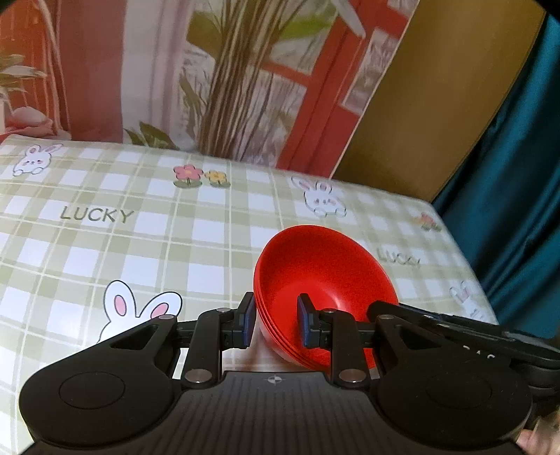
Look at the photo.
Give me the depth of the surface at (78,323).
17.0 centimeters

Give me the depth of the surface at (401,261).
36.1 centimeters

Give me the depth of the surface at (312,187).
41.5 centimeters

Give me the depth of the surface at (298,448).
3.8 centimeters

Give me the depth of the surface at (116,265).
22.0 centimeters

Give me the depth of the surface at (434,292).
34.0 centimeters

